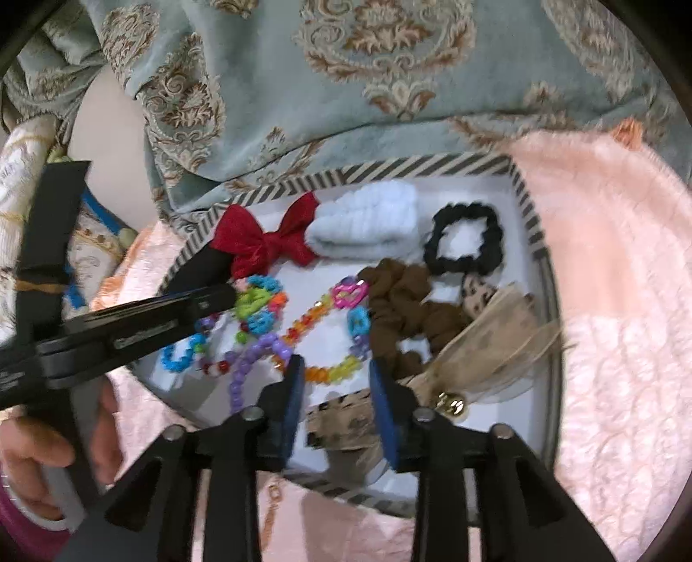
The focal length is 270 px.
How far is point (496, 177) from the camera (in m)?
0.167
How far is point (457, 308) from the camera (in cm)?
12.9
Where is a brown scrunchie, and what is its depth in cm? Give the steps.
Pixel: (400, 285)
Endpoints: (369, 339), (430, 288)
Size in the image = sqrt((430 - 369)^2 + (339 - 288)^2) = 80 px
Physical size ≈ 4.5 cm
Distance = focal length * physical size / size in the image = 270 * 4.5 / 80 = 15.2 cm
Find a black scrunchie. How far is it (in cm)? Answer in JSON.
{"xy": [488, 260], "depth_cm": 13.7}
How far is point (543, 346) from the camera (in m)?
0.084
